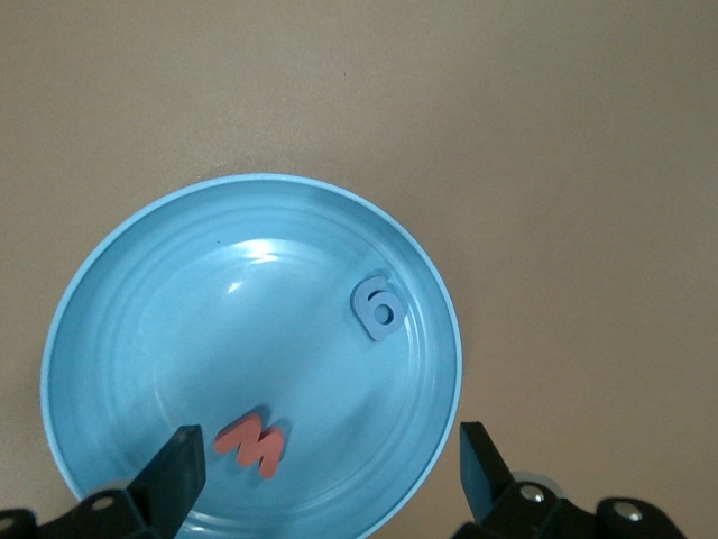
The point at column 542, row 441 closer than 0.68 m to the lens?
Yes.

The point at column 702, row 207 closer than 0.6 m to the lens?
Yes.

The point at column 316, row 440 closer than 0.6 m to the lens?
Yes.

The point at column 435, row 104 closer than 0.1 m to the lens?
No.

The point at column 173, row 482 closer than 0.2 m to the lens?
Yes.

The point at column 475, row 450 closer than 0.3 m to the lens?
Yes.

